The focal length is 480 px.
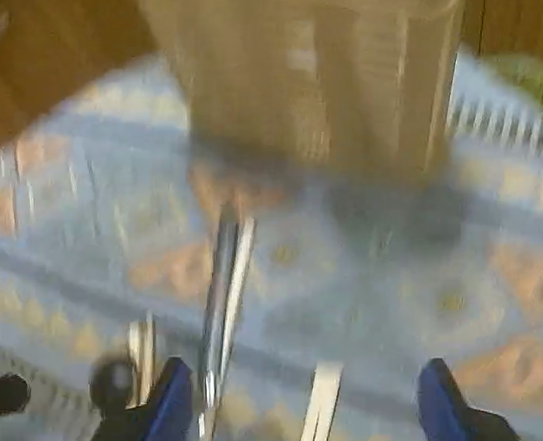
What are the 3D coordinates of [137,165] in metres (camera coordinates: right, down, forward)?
(-0.102, -0.042, 0.352)

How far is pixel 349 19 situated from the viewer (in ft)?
0.637

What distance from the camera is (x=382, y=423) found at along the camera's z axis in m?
0.227

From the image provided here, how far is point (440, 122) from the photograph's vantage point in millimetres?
262

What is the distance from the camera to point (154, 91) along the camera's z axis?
0.392 metres

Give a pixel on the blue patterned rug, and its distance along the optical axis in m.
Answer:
(506, 295), 0.248 m

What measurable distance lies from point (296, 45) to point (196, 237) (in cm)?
14.2

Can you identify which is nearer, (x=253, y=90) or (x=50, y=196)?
(x=253, y=90)

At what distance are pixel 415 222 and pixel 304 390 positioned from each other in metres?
0.121

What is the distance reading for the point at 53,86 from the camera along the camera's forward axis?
2.297 ft

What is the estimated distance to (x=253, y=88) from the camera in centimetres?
27.1

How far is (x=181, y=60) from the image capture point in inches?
11.23

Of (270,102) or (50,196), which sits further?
(50,196)

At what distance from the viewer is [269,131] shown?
0.301m

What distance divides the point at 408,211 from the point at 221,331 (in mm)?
135

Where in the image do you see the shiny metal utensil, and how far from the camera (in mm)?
(219, 310), 278 mm

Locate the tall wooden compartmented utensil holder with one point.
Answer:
(312,46)

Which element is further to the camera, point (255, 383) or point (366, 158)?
point (366, 158)

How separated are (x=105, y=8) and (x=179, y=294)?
647 mm

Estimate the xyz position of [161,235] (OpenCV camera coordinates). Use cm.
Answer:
(-7.3, 0.9, 31.4)
